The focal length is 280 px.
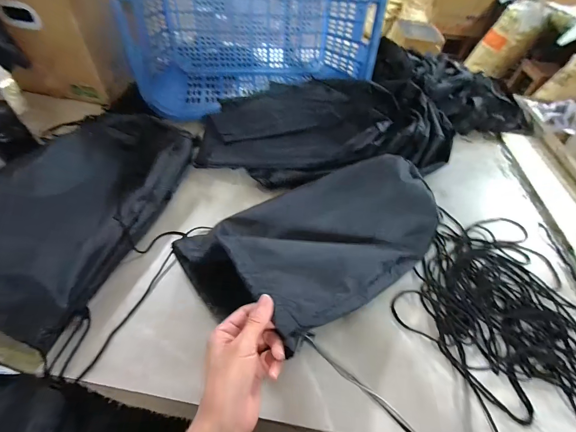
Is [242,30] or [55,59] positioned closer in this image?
[55,59]

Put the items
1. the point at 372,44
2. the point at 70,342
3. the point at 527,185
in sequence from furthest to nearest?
the point at 372,44, the point at 527,185, the point at 70,342

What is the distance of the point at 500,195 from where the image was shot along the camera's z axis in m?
0.62

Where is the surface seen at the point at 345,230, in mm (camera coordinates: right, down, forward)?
(102, 25, 490)

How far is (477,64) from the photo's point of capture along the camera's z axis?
2216mm

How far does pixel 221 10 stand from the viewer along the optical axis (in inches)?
32.25

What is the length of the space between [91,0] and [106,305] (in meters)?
0.68

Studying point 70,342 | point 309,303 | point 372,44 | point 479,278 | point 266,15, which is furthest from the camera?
point 266,15

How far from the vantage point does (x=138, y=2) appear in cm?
61.2

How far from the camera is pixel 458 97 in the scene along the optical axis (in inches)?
29.46

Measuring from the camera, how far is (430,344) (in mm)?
392

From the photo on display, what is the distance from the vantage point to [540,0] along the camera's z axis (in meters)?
1.93

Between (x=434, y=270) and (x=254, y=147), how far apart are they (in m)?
0.44

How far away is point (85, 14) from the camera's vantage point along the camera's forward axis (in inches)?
24.66

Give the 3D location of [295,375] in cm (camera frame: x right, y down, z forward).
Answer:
(0.9, 20.3, 35.4)

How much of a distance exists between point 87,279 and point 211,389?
10.33 inches

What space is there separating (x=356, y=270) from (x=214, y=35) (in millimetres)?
841

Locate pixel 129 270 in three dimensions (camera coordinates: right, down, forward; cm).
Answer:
(-24.5, 8.5, 43.1)

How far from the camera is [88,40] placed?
64.9 centimetres

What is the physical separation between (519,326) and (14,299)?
688 mm

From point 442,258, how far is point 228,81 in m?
0.80

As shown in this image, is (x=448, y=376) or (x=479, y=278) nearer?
(x=448, y=376)

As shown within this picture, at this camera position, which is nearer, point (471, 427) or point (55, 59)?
point (471, 427)
